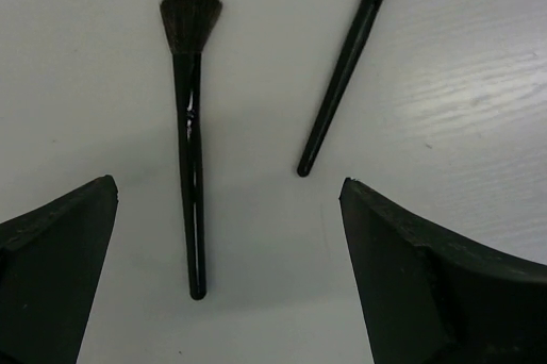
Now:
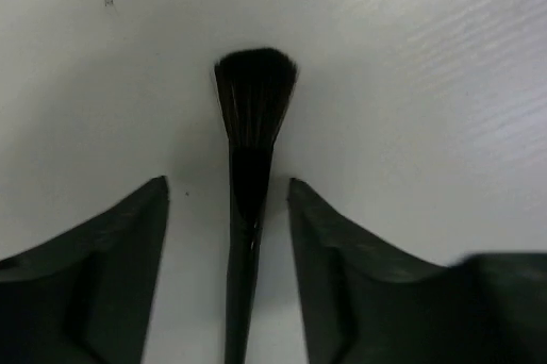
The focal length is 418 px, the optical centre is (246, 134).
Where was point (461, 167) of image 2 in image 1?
out of view
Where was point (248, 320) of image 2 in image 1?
[347, 82]
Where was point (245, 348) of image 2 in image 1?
[336, 108]
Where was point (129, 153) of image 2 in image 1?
out of view
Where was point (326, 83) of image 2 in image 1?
out of view
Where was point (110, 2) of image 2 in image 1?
out of view
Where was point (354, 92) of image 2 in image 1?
out of view
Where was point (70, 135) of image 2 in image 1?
out of view
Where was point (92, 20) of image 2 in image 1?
out of view
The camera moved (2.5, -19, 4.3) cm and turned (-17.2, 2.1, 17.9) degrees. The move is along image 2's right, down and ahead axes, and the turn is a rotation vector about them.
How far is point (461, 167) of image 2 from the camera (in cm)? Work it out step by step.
In image 1: out of view, so can't triangulate
Depth by eye ~ 13.9 cm
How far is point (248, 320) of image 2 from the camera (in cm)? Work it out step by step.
In image 1: (347, 82)
Lens distortion: small
With the camera's turn undone = (347, 82) rotated by (17.2, -2.1, -17.9) degrees = (297, -82)
Shift in y = -82 - 320 = -402 px
Pixels from centre = -82 - 134 = -216 px
Depth = (focal length * move down - pixels from centre * move ahead) / shift = (418 * (-19) - (-216) * 4.3) / (-402) = (-7942 - (-928.8)) / (-402) = -7013.2 / (-402) = 17.4 cm
